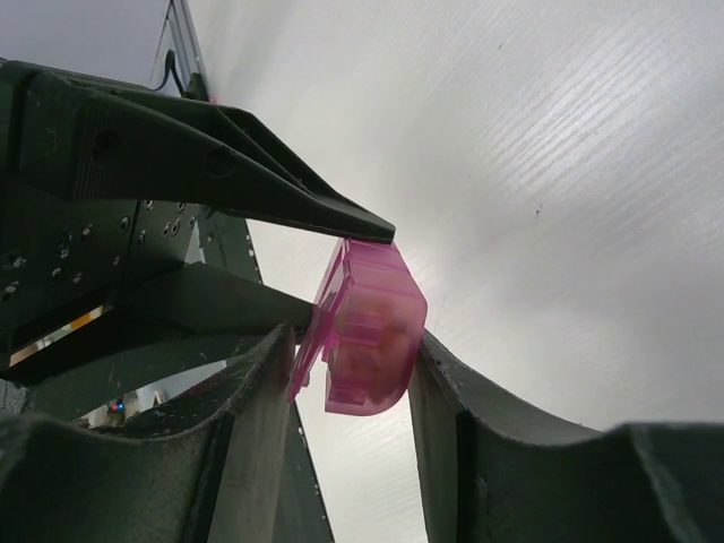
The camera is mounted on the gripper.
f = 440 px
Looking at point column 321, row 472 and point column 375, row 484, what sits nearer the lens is point column 375, row 484.
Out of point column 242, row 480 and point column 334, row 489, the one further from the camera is point column 334, row 489.
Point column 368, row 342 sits one hundred seventeen millimetres from the camera.
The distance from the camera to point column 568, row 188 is one hundred ninety-six millimetres.
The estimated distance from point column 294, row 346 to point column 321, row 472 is two hundred fifty-three millimetres.
